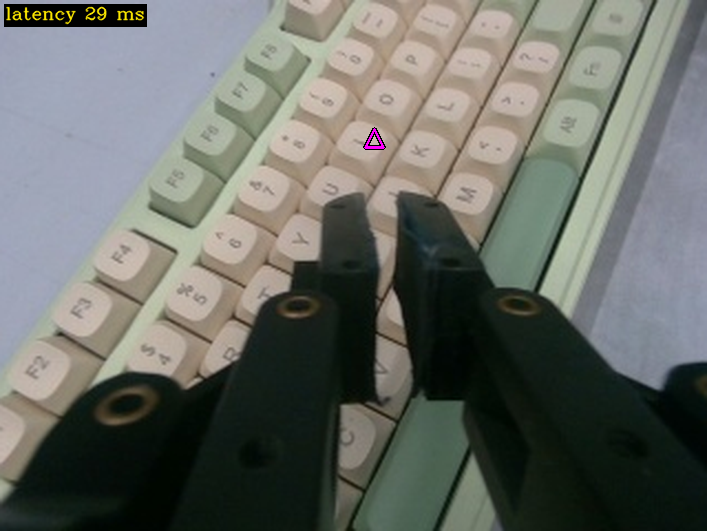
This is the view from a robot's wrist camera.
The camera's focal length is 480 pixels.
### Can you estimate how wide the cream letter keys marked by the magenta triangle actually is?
1.8 cm.

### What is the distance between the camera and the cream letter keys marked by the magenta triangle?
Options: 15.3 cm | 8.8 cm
15.3 cm

